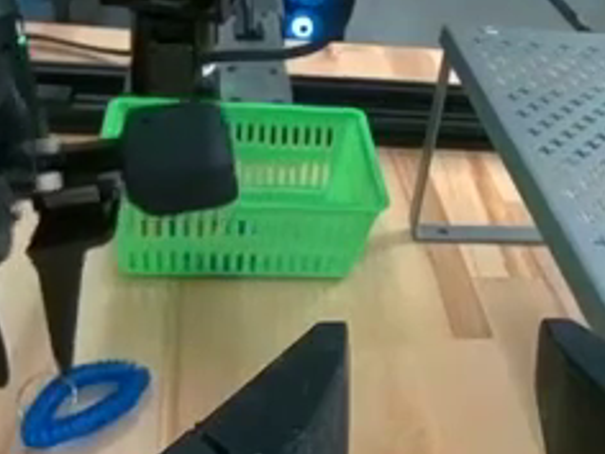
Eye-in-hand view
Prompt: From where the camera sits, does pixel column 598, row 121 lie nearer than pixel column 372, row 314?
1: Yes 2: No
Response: 1

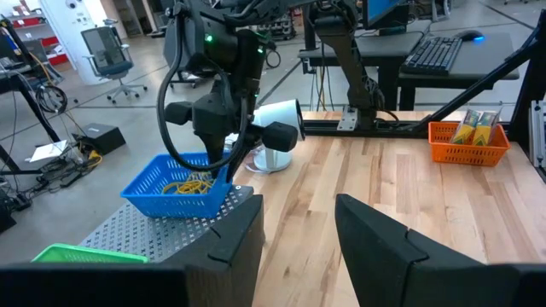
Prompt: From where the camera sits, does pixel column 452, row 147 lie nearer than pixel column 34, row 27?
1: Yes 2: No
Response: 1

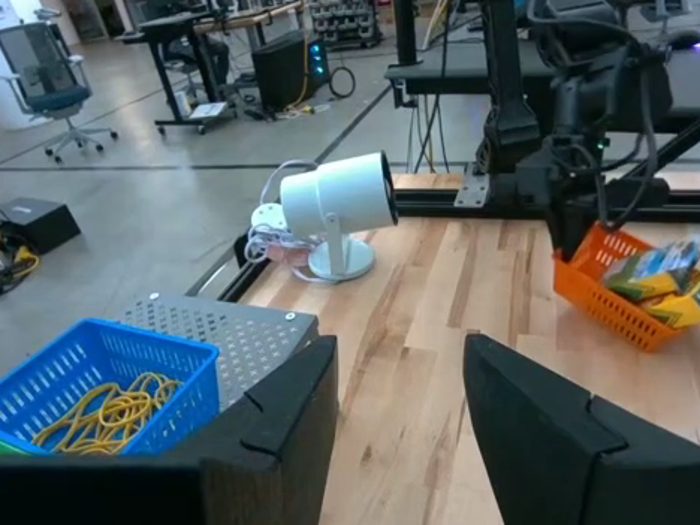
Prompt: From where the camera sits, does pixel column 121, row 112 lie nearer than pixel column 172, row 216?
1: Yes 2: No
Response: 2

